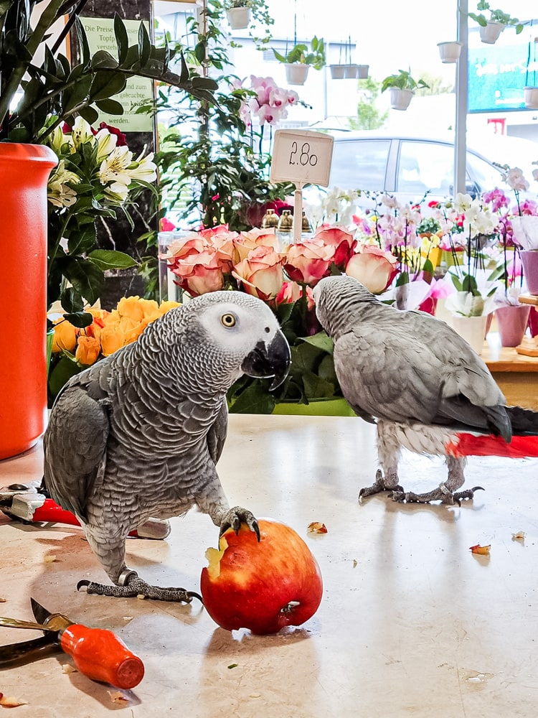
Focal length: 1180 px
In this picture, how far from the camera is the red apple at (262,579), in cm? 81.6 centimeters
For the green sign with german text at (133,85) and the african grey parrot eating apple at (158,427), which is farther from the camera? the green sign with german text
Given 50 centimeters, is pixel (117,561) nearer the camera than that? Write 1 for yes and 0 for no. 0
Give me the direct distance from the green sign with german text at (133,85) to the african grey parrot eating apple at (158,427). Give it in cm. 171.3 centimeters
